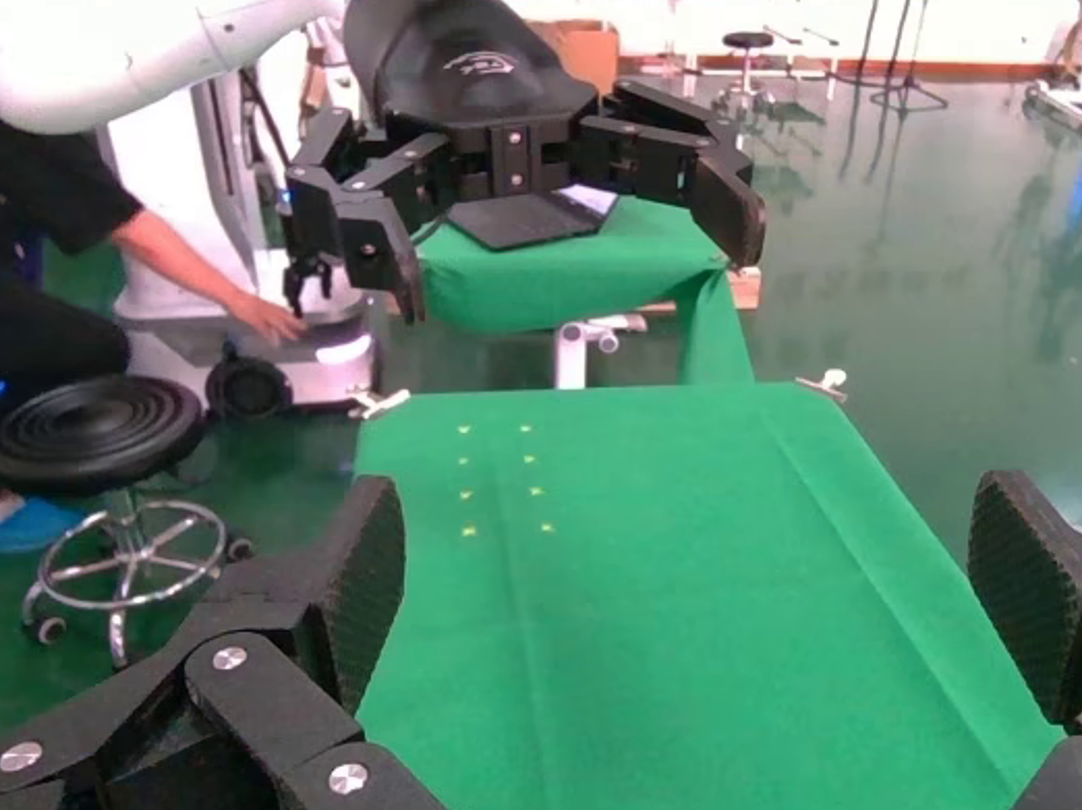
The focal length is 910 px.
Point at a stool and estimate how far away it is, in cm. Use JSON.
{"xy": [104, 431], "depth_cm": 121.7}
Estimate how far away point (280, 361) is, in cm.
191.5
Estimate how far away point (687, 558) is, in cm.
82.1
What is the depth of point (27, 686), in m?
1.317
